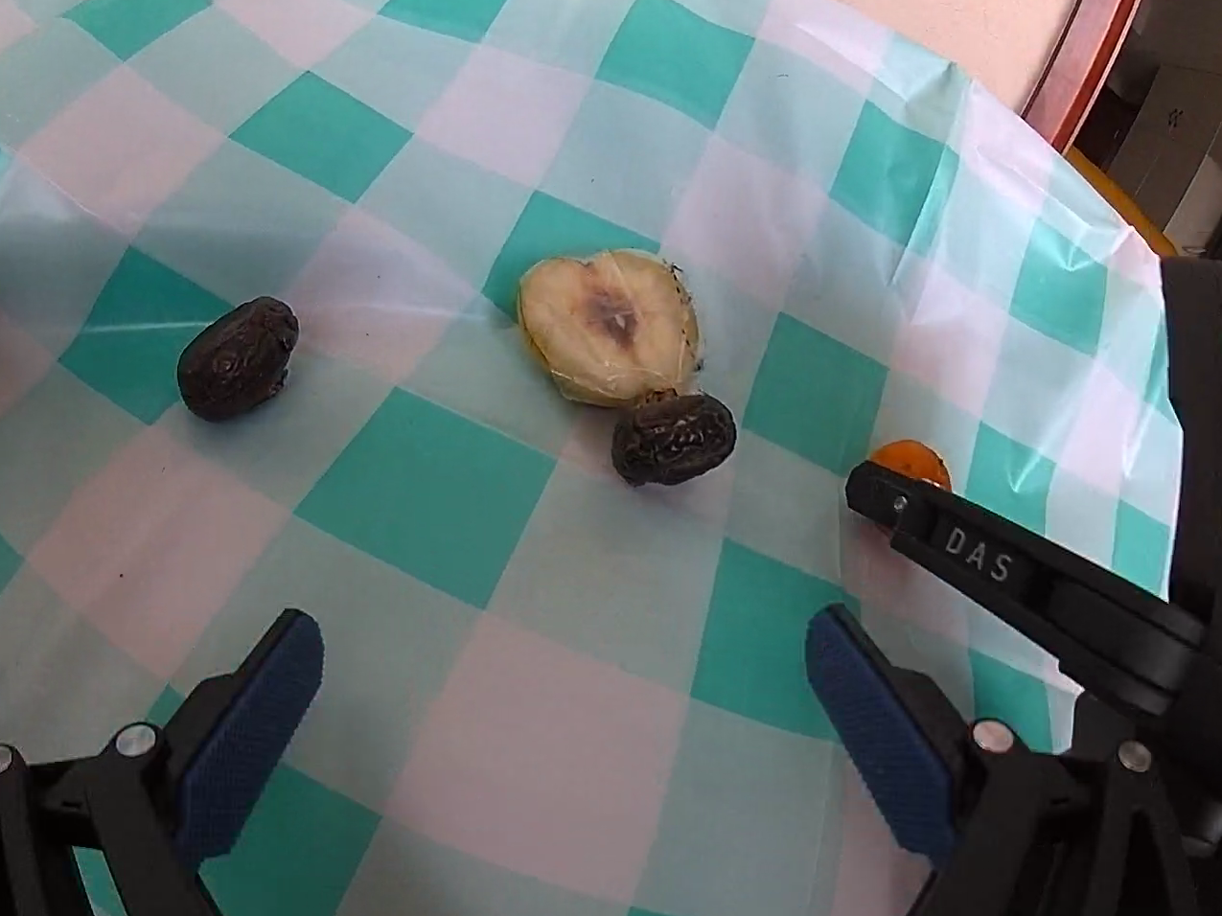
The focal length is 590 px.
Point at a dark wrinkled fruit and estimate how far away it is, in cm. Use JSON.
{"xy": [230, 370], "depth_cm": 14.0}
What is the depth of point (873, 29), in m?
0.198
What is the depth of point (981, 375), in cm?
23.0
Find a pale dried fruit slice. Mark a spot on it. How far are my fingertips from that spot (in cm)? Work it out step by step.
Where the fingertips would meet: at (565, 604), depth ~ 13.1 cm
Pale dried fruit slice: at (608, 322), depth ~ 19.7 cm
Ahead = object depth - fingertip depth = 19.7 - 13.1 = 6.6 cm
Right of the fingertips ~ 1.4 cm
Down from the fingertips ~ -7.8 cm
Straight-line distance = sqrt(ahead**2 + right**2 + down**2) = sqrt(6.6**2 + 1.4**2 + (-7.8)**2) = 10.3 cm
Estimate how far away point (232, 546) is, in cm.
13.3
